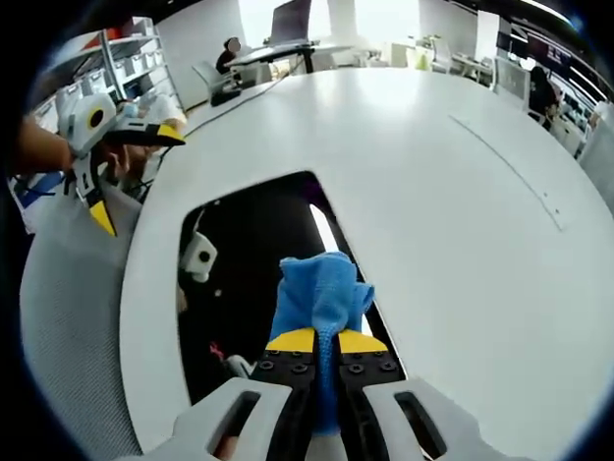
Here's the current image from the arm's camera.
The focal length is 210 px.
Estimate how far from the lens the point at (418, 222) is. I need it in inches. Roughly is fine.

7 in.

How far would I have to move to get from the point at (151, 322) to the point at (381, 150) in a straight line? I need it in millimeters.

325 mm.

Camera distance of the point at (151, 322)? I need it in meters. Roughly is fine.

0.15 m.

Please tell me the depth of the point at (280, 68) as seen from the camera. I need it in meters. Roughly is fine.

2.94 m.

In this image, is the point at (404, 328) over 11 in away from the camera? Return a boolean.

False

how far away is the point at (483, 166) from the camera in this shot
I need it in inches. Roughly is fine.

8 in.

